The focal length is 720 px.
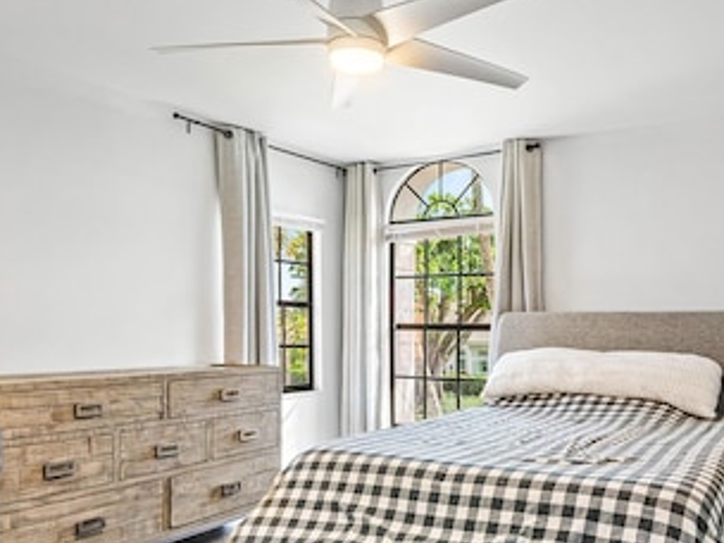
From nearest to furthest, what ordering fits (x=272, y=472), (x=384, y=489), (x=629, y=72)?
(x=384, y=489) < (x=629, y=72) < (x=272, y=472)

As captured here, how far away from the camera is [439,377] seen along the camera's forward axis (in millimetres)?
5353

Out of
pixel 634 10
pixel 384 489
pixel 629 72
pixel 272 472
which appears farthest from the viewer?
pixel 272 472

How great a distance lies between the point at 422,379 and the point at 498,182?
1.58 meters

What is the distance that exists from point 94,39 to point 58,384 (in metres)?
1.50

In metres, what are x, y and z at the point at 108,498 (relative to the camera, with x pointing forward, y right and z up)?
(3.35, -1.16, -1.06)

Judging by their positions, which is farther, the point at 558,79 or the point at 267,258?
the point at 267,258

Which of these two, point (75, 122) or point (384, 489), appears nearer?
point (384, 489)

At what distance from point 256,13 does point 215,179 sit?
1.79 m

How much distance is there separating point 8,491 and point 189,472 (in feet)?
3.03

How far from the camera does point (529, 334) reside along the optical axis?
14.6 feet

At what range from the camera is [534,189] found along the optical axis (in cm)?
468

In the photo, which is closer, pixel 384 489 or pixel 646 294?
pixel 384 489

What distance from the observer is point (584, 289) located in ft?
14.9

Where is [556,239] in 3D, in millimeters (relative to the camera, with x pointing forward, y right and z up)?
(4671, 1283, 197)

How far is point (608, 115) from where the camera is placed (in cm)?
421

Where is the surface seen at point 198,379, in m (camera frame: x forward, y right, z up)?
(3.84, -0.84, -0.59)

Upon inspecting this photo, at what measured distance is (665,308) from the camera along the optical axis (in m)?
4.23

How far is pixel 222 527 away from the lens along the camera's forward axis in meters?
4.11

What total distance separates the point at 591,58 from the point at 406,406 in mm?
3042

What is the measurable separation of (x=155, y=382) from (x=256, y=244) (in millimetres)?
1342

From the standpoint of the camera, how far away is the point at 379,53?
2.58 m

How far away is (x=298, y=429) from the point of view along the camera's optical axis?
208 inches
